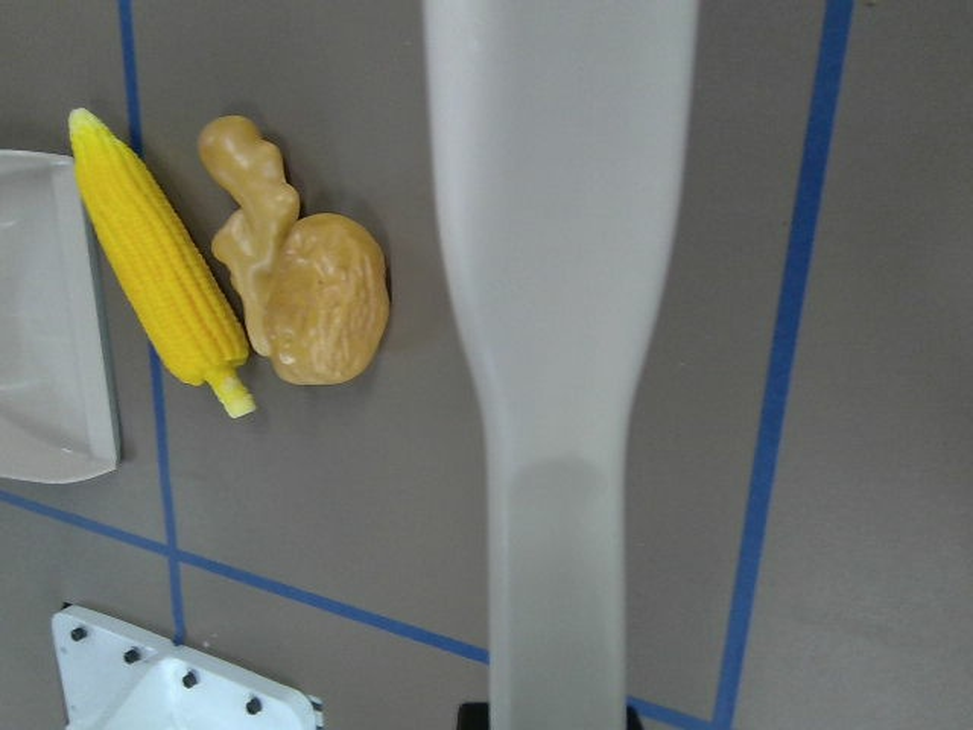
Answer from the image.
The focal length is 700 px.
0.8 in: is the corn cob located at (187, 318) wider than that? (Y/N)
Y.
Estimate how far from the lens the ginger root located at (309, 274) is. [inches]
About 14.3 in.
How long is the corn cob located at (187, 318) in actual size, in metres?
About 0.213 m.
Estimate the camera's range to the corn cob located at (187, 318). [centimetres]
About 42.2 cm.
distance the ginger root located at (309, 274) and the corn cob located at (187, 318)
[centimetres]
About 10.8 cm.
